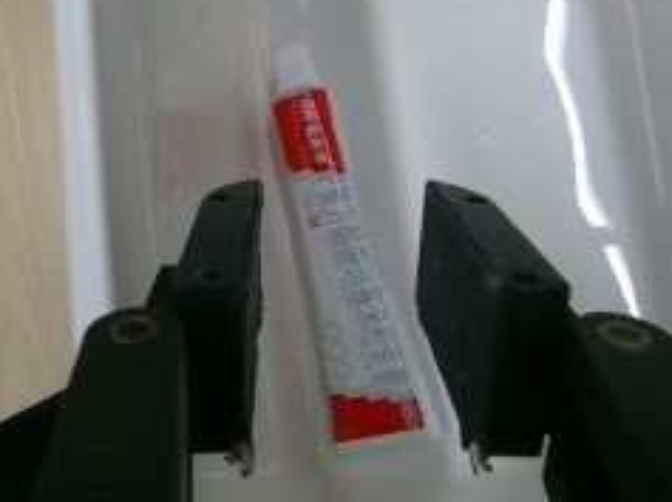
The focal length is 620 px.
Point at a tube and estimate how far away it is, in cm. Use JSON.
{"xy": [378, 404], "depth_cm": 19.0}
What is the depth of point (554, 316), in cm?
7.3
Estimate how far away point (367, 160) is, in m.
0.222
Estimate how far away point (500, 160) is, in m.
0.217
